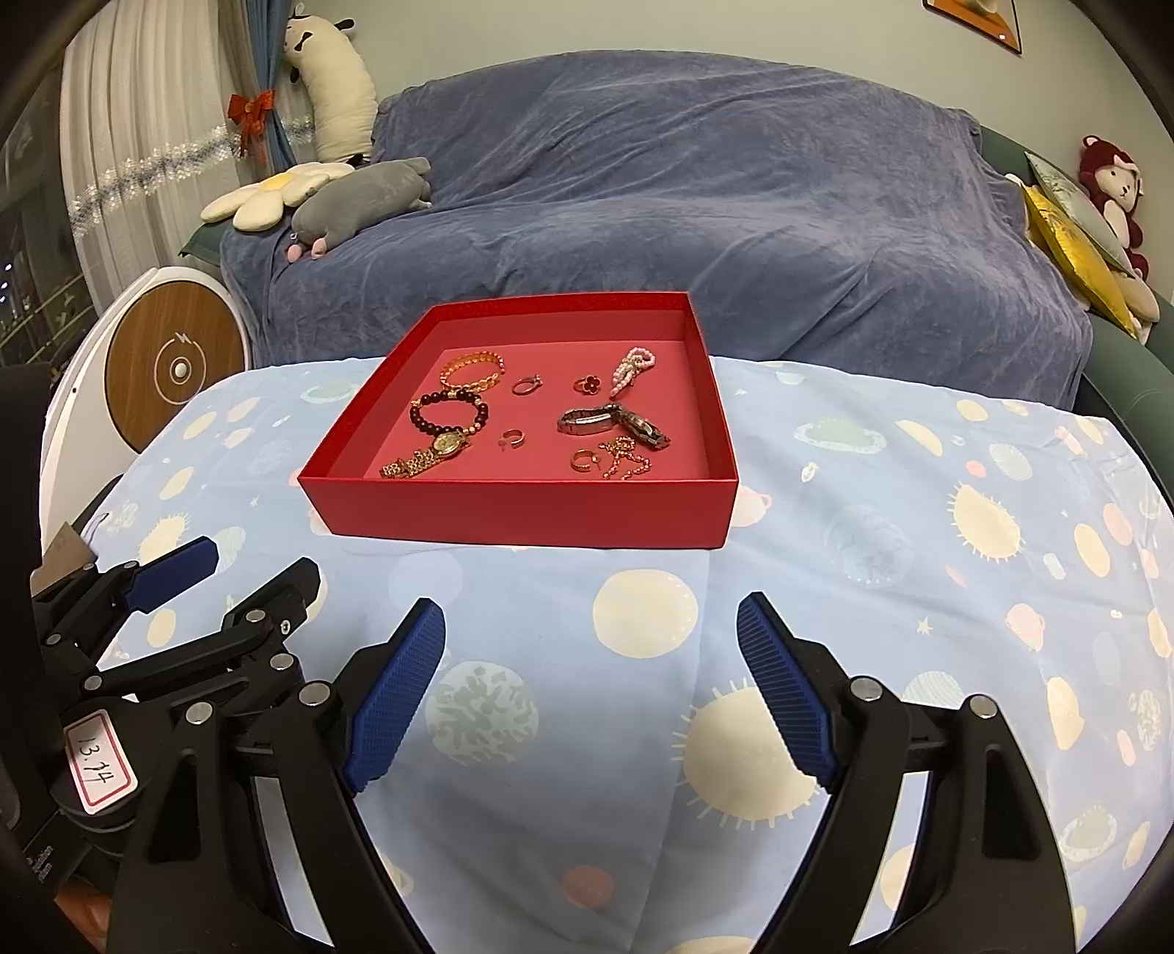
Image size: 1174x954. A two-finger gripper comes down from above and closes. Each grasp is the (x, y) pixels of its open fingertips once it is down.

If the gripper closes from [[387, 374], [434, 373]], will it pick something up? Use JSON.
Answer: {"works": true}

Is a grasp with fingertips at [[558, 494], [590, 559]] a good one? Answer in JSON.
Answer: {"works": true}

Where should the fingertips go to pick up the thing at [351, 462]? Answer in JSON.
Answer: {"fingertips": [[685, 407], [729, 410]]}

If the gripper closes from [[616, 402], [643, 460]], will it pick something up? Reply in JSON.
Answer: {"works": false, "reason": "slips"}

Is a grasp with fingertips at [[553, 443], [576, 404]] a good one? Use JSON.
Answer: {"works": true}

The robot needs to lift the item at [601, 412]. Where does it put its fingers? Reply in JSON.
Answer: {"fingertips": [[613, 460], [643, 402]]}

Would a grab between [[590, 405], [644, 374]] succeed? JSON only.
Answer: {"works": false, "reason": "finger_hits_object"}

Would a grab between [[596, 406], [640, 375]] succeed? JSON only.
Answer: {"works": false, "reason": "finger_hits_object"}

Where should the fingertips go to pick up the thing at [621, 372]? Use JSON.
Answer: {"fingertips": [[608, 370], [649, 381]]}

